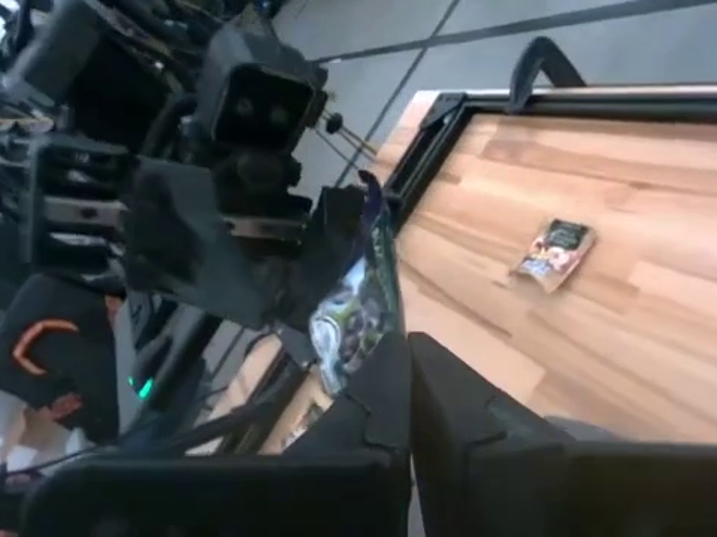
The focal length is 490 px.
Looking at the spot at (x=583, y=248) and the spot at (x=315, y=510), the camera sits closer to the spot at (x=315, y=510).
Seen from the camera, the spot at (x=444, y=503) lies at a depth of 7.4 cm.
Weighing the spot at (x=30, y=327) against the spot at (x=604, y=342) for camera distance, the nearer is the spot at (x=604, y=342).
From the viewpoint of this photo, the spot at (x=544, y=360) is 42.4 cm away.
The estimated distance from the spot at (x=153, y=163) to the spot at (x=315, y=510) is 19.4 cm.
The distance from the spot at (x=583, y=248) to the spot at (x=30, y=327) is 209.7 cm.
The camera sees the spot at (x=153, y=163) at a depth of 20.0 cm.
